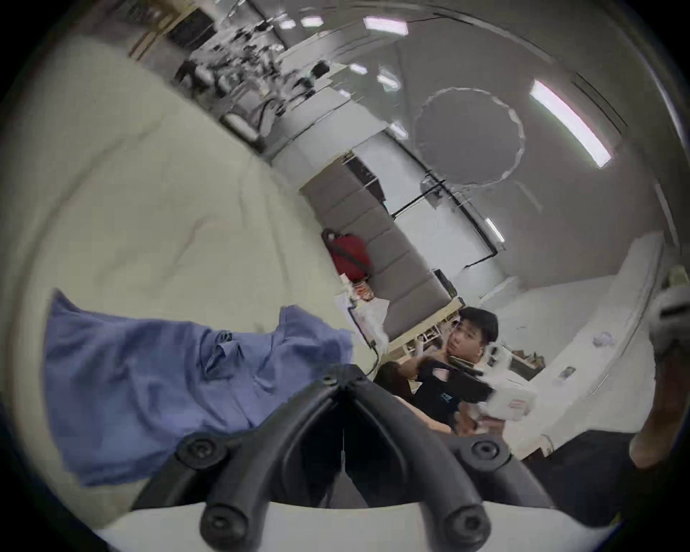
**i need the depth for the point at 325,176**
1.23m.

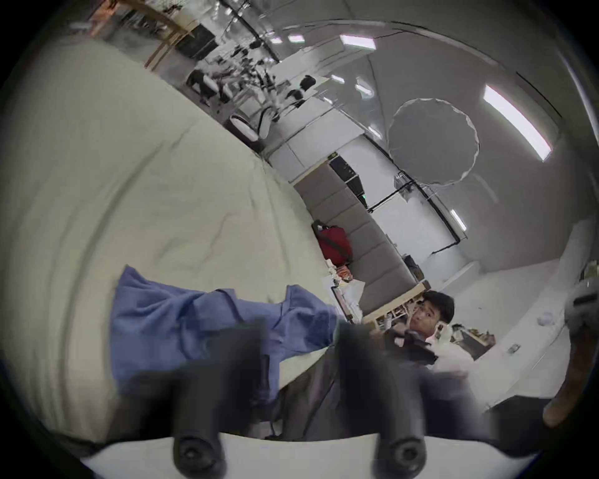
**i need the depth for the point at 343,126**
2.66m.

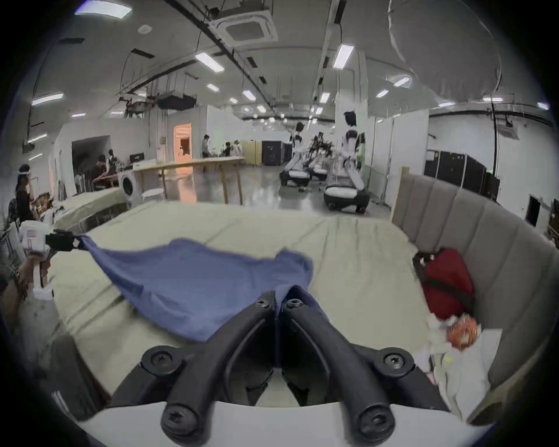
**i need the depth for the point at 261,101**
6.32m.

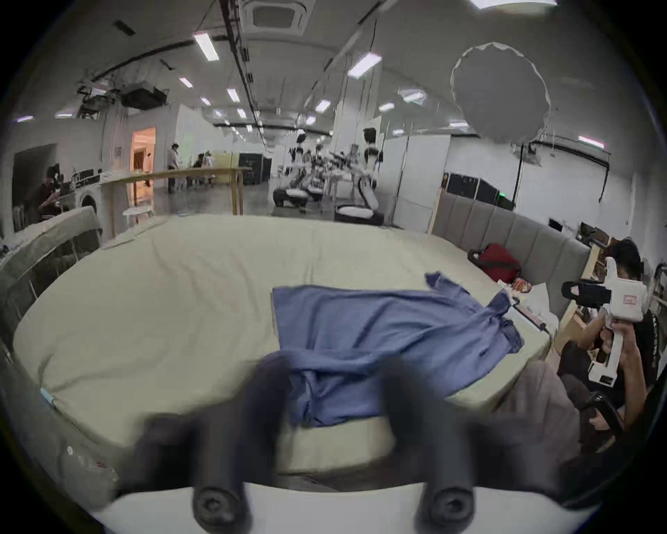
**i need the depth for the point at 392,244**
0.94m.

